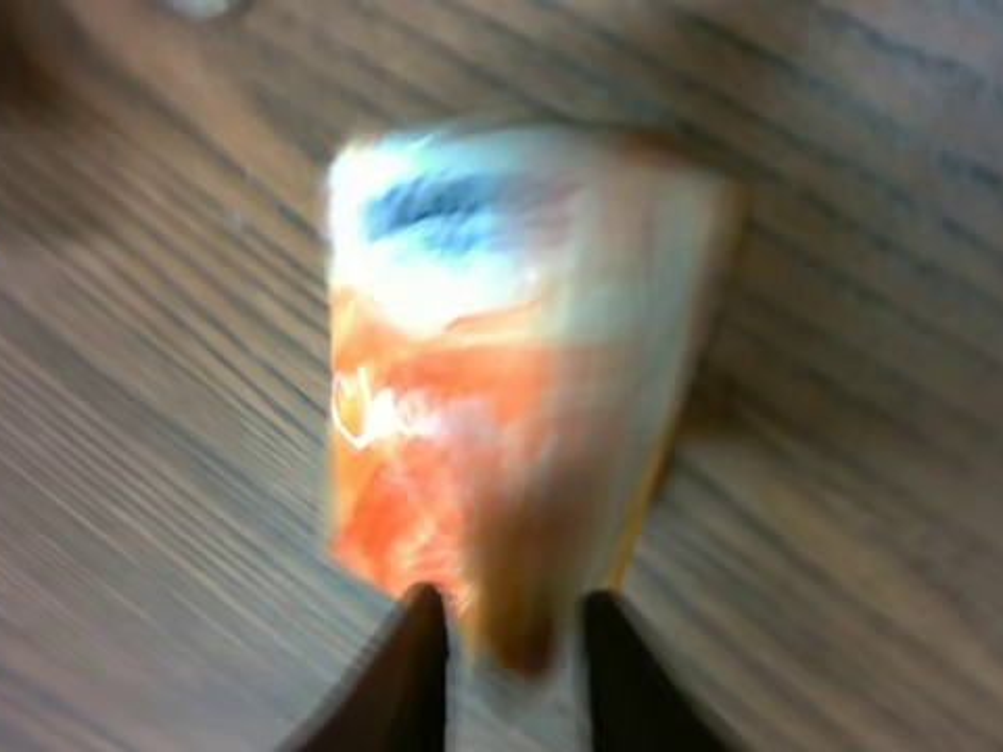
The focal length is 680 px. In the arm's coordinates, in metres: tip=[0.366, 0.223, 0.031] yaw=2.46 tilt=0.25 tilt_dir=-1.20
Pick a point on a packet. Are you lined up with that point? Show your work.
Packet: at (529, 237)
Spot straight below the gripper: (534, 621)
Offset right in the image ≈ -0.005 m
Offset up in the image ≈ 0.052 m
Image right, in the arm's axes = (cos(yaw), sin(yaw)) = (cos(2.46), sin(2.46)) = (-0.777, 0.630)
Image up, in the arm's axes = (-sin(yaw), cos(yaw)) = (-0.630, -0.777)
Move = offset right · image right + offset up · image up = -0.005 · (-0.777, 0.630) + 0.052 · (-0.630, -0.777) = (-0.029, -0.044) m
Goal = tip + move = (0.366, 0.223) + (-0.029, -0.044) = (0.337, 0.179) m
Length of the move = √((-0.029)² + (-0.044)²) = 0.053 m
Lined up (within 0.02 m)? 0.053 ≥ 0.02, so no
